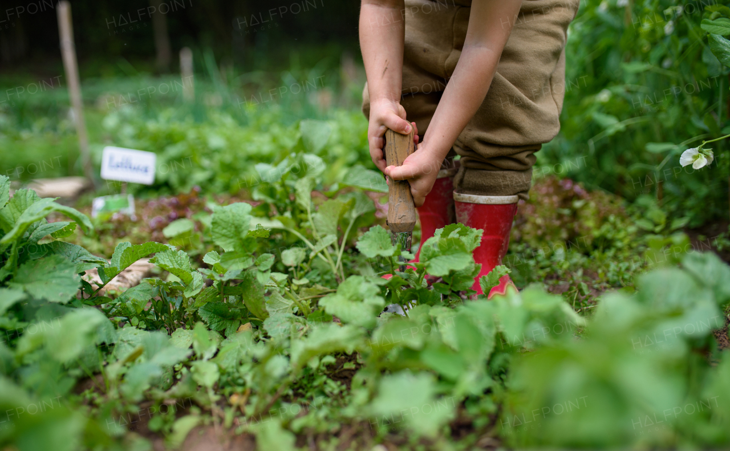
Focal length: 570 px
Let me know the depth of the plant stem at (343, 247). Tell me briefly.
Around 79.8 centimetres.
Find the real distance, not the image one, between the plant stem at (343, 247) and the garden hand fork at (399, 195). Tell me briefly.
About 13.1 centimetres.
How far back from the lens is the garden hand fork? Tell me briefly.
71.2 centimetres or so.
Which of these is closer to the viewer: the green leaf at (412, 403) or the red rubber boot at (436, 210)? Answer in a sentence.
The green leaf is closest.
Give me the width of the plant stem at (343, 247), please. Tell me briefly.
About 0.5 centimetres.
